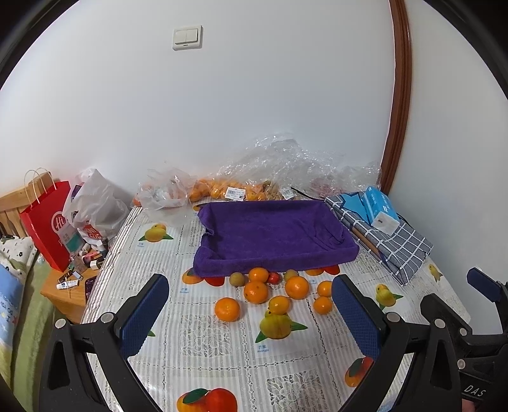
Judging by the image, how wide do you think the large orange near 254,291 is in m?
0.042 m or so.

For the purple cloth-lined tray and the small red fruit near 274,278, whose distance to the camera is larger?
The farther one is the purple cloth-lined tray.

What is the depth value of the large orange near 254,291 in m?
Estimated at 0.307 m.

